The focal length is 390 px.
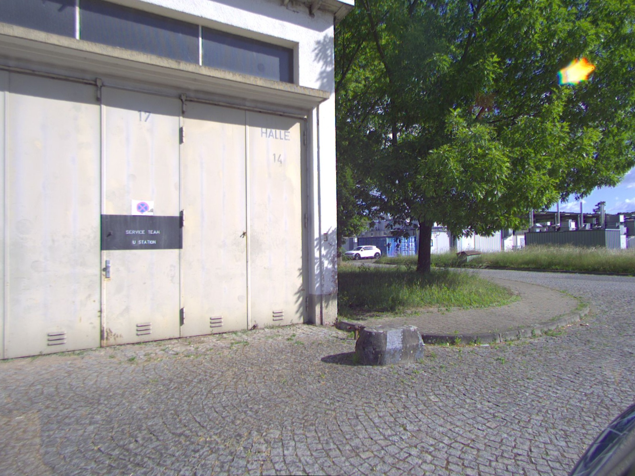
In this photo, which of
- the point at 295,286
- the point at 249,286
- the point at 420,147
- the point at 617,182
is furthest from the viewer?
the point at 617,182

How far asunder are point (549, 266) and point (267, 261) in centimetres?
2407

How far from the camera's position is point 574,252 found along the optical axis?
25469mm

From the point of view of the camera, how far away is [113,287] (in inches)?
213

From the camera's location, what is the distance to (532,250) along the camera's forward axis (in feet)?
90.9

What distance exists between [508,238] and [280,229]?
221 ft

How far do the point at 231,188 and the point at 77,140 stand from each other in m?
2.23

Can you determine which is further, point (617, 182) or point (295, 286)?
point (617, 182)

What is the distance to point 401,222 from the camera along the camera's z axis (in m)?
13.3

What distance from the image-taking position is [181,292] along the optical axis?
5.88m

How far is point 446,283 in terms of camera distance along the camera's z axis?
1136cm

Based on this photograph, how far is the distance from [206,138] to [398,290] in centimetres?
540

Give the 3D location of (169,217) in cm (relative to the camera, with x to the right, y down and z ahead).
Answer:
(-222, -30, 578)

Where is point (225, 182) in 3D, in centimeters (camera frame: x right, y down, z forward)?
(-149, -86, 625)

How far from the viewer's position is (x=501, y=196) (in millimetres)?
7438

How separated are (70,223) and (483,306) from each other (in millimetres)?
8198

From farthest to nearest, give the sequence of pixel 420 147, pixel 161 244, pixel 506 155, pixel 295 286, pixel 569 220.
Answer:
pixel 569 220 → pixel 420 147 → pixel 506 155 → pixel 295 286 → pixel 161 244

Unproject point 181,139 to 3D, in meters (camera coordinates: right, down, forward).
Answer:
(-2.08, -1.45, 5.92)

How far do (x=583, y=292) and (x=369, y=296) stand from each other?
27.5ft

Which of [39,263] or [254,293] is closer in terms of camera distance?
[39,263]

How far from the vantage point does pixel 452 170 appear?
695 centimetres

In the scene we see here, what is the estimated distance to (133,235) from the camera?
18.2 ft

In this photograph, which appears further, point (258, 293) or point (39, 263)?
point (258, 293)
